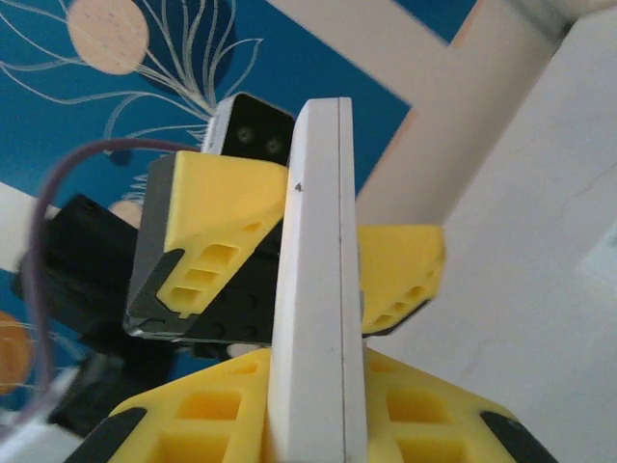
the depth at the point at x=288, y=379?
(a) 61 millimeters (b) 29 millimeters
a
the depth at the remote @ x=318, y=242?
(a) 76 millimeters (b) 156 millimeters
a
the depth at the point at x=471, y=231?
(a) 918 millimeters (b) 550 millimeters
b
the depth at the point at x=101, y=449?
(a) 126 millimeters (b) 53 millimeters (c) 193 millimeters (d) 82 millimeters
b
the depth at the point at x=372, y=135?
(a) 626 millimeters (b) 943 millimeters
a
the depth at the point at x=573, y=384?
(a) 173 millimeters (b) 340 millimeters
b
